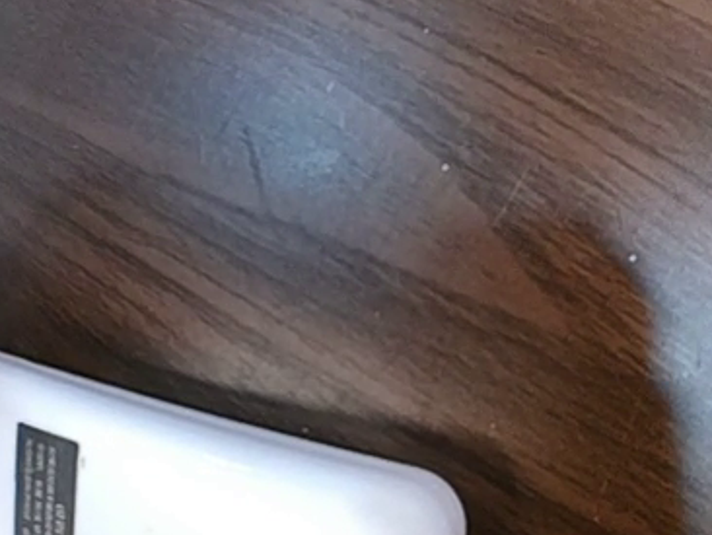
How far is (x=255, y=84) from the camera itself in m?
0.122

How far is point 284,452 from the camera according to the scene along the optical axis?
3.73 inches

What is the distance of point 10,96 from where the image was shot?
0.499 ft

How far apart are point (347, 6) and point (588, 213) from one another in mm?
58

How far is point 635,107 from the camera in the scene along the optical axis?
0.096 meters

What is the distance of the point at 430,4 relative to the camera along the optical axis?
0.364 ft

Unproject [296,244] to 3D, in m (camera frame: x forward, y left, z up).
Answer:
(0.115, 0.010, 0.004)

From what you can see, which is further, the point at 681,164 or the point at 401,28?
the point at 401,28

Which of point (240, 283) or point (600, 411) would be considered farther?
point (240, 283)

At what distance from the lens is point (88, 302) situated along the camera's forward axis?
0.132 meters

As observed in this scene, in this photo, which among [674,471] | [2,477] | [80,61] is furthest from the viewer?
[80,61]

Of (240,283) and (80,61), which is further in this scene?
(80,61)

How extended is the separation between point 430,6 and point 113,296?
0.274 feet

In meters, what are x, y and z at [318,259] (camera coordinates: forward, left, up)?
(0.113, 0.006, 0.001)

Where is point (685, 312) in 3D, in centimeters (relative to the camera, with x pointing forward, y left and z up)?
(8.9, -4.9, -0.6)

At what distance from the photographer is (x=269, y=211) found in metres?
0.117

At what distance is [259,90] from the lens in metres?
0.122

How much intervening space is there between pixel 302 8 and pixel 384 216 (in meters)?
0.046

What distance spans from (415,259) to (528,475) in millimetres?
38

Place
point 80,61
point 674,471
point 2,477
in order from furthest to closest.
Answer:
point 80,61 > point 2,477 > point 674,471

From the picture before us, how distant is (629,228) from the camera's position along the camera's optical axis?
94 millimetres

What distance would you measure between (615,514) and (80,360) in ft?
0.352
